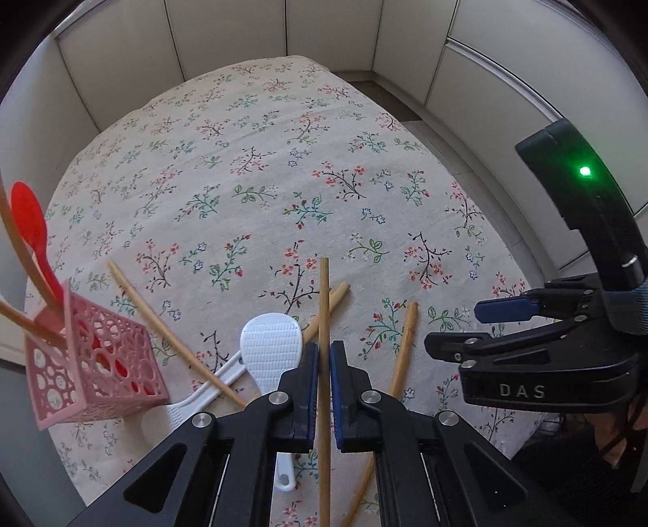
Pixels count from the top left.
| range to the white rice paddle @ (270,343) (centimeters) | 17.3 |
| foreground pick, the thin wooden stick @ (324,307) vs point (266,417) | point (266,417) |
| straight-line distance the white rice paddle @ (270,343) to the thin wooden stick @ (324,307) (centimeters) | 6.1 |
